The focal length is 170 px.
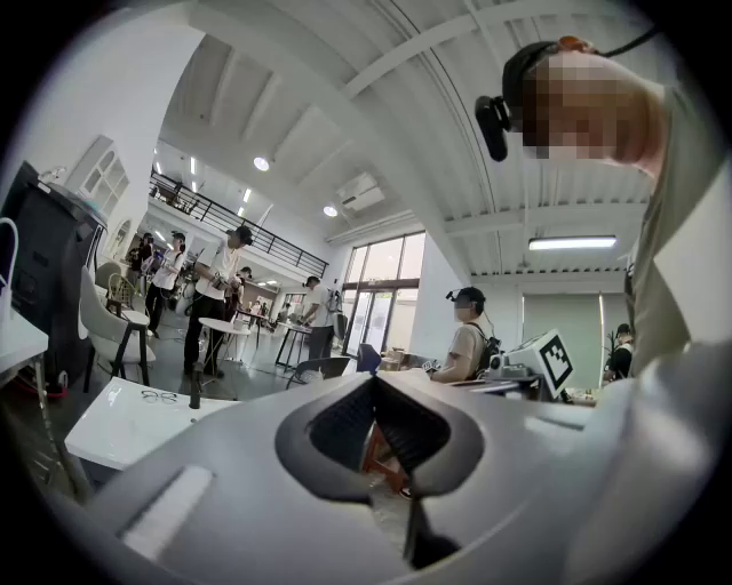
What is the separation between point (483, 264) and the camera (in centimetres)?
295.2

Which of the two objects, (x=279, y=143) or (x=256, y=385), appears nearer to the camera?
(x=256, y=385)

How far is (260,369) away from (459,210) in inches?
137.30

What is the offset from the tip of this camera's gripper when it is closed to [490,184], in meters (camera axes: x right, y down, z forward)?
(1.246, -1.147, 1.284)

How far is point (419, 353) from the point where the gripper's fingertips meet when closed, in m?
4.020

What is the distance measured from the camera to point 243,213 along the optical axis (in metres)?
7.029

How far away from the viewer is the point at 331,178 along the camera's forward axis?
205.33 inches

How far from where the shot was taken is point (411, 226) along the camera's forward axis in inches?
206.82

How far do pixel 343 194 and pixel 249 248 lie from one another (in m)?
3.566

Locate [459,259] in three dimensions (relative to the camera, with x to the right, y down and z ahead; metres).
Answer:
(1.475, -0.496, 2.590)

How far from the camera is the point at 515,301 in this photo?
9.178ft

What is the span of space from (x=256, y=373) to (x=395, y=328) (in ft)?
11.695

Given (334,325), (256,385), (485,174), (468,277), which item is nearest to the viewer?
(485,174)

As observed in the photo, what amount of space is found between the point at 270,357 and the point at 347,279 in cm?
440.7

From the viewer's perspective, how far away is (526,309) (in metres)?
2.705

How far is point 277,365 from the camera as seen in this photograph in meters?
2.650

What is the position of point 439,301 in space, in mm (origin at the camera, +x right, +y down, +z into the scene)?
(1664, 248, 3838)

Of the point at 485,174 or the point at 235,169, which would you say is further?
the point at 235,169

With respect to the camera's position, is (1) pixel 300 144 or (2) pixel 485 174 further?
(1) pixel 300 144

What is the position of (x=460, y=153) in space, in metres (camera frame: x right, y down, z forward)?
(0.834, -1.242, 1.209)

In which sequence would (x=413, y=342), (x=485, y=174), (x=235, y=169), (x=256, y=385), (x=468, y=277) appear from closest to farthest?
(x=485, y=174) < (x=256, y=385) < (x=468, y=277) < (x=413, y=342) < (x=235, y=169)

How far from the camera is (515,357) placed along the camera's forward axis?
0.180m

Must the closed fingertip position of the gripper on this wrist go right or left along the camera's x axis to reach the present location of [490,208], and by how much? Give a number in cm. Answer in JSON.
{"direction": "right", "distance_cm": 143.0}

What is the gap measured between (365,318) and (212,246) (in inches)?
219.02

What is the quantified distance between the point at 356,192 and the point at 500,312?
16.905 ft

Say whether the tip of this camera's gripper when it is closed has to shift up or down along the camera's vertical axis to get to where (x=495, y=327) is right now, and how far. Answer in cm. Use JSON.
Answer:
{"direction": "down", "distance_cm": 67.0}

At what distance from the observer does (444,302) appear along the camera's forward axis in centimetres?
376.0
